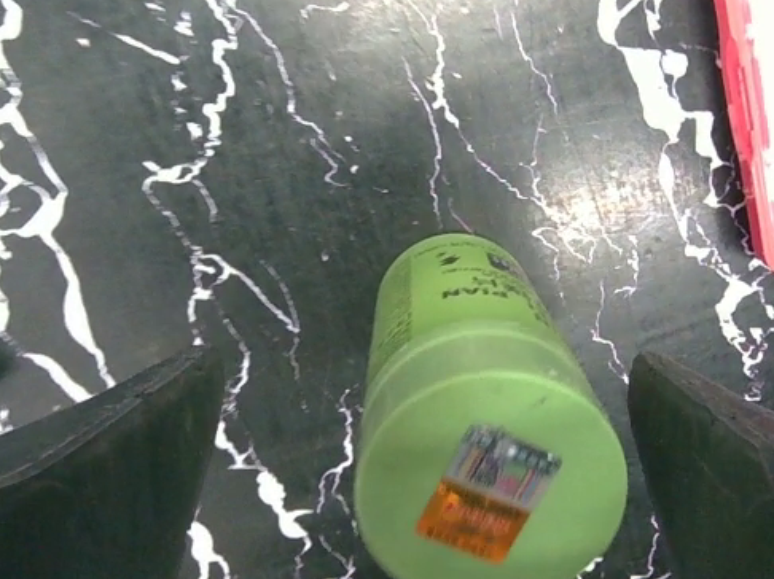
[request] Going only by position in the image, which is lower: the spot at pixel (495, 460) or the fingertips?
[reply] The spot at pixel (495, 460).
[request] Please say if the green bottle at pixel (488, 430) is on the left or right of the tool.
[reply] Right.
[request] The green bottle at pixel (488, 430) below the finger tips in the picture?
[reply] Yes.
